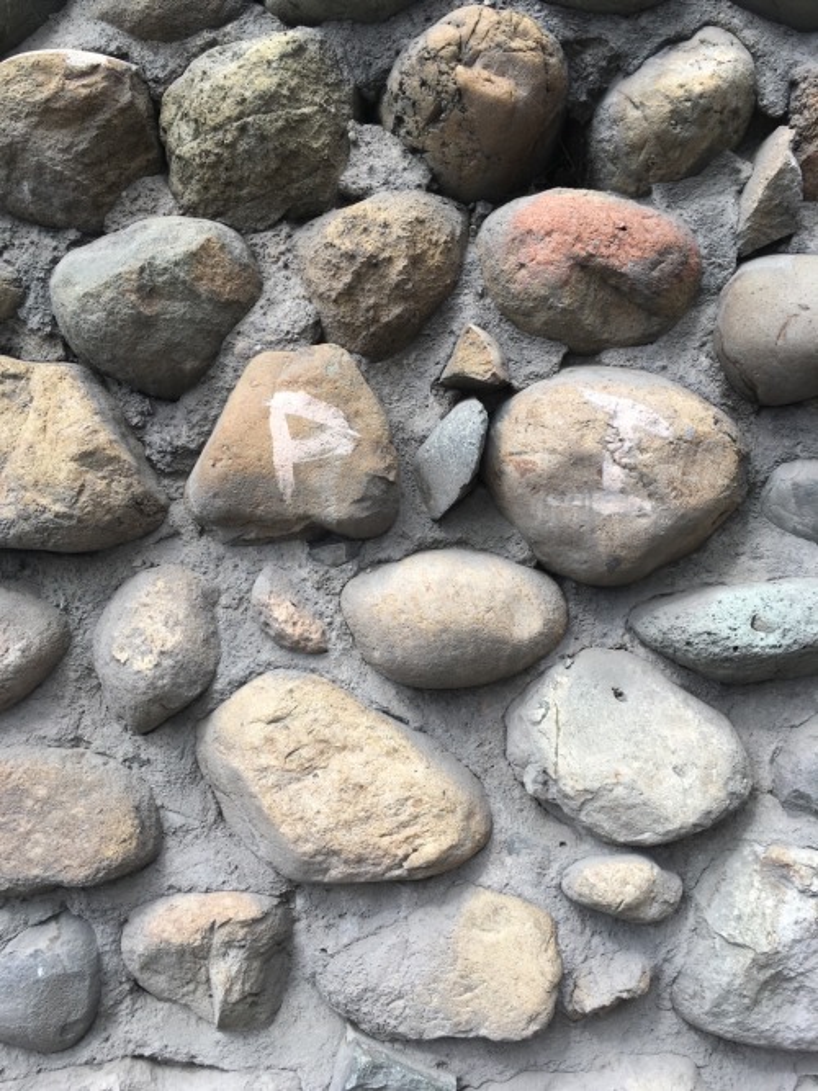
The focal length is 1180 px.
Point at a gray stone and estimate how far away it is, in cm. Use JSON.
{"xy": [624, 749], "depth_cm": 84.0}
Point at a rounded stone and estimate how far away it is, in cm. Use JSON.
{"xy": [612, 471], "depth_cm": 84.8}
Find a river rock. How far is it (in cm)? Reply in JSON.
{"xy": [336, 785], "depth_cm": 84.6}
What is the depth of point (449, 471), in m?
0.86
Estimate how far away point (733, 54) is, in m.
0.88
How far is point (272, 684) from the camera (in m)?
0.87
